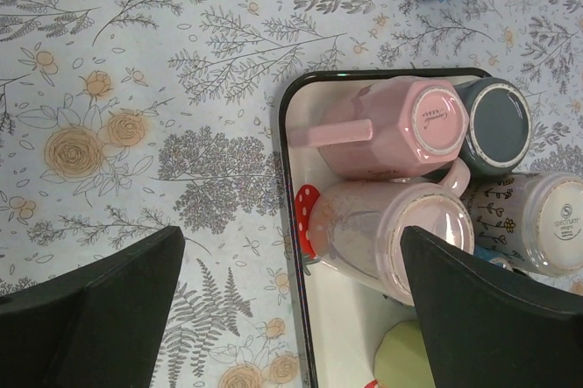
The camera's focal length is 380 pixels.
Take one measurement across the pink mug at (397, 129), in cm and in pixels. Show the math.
Physical size ≈ 12.4 cm
Opposite edges: (328, 164), (460, 98)
Size in pixels = √((460 - 328)² + (164 - 98)²) = 148 px
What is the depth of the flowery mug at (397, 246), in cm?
26.3
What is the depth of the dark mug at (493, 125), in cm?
31.8
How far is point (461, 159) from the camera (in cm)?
31.2
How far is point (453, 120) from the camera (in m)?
0.268
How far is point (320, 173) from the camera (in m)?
0.351
